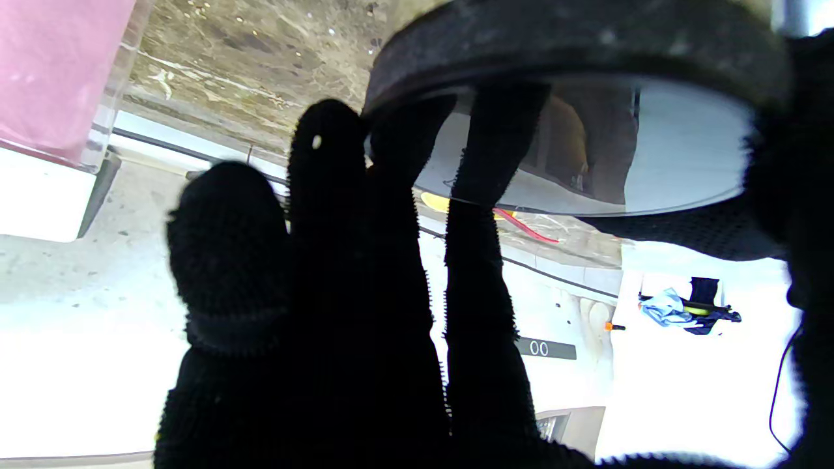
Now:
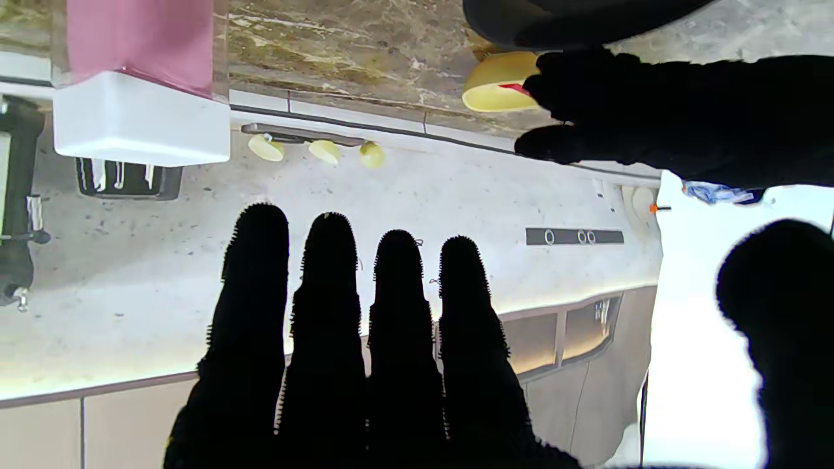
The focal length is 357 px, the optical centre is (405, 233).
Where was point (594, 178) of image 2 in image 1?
[554, 287]
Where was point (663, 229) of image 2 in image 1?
[616, 349]
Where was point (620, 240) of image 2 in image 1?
[573, 355]
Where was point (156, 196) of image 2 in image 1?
hidden
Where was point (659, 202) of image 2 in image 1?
[615, 320]
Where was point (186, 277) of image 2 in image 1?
[59, 333]
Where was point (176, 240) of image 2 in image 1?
[63, 287]
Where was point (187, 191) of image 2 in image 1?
[97, 231]
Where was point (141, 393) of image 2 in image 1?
out of view
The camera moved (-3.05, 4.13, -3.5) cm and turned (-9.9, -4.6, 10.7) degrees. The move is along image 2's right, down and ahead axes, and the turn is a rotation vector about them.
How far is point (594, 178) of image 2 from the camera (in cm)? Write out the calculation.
Match in image 1: (554, 287)
Lens distortion: small
Corrected for the turn = (554, 287) rotated by (9.9, 4.6, -10.7) degrees = (590, 194)
Disparity in y = 194 − 178 = 16 px
Pixels from centre = 194 − 233 = -39 px
Depth = (focal length × move down − pixels from centre × move ahead) / disparity = (357 × 4.13 − (-39) × (-3.5)) / 16 = (1474.41 − 136.5) / 16 = 1337.91 / 16 = 83.6 cm
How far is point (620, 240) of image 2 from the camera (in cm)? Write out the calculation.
Match in image 1: (573, 355)
Lens distortion: small
Corrected for the turn = (573, 355) rotated by (9.9, 4.6, -10.7) degrees = (617, 258)
Disparity in y = 258 − 240 = 18 px
Pixels from centre = 258 − 233 = 25 px
Depth = (focal length × move down − pixels from centre × move ahead) / disparity = (357 × 4.13 − 25 × (-3.5)) / 18 = (1474.41 − (-87.5)) / 18 = 1561.91 / 18 = 86.8 cm
